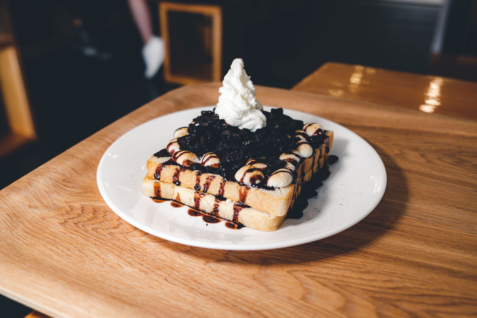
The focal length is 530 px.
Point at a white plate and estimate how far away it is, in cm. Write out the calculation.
Pixel: (192, 230)
Edges: (99, 185), (383, 192)
Apparent size = sqrt((383 - 99)^2 + (192 - 185)^2) = 284 px
Real size: about 26.5 cm
Depth = focal length * real size / apparent size = 530 * 26.5 / 284 = 49.5 cm
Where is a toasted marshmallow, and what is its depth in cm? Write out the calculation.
Pixel: (249, 175)
Edges: (235, 174), (264, 176)
Apparent size = sqrt((264 - 235)^2 + (176 - 174)^2) = 29 px
Real size: about 2.7 cm
Depth = focal length * real size / apparent size = 530 * 2.7 / 29 = 49.3 cm
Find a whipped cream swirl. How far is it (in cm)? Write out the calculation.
Pixel: (240, 100)
Edges: (230, 65), (247, 128)
Apparent size = sqrt((247 - 230)^2 + (128 - 65)^2) = 65 px
Real size: about 6.8 cm
Depth = focal length * real size / apparent size = 530 * 6.8 / 65 = 55.4 cm
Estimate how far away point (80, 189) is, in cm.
52.0
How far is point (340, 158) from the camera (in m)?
0.563
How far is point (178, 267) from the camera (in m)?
0.431
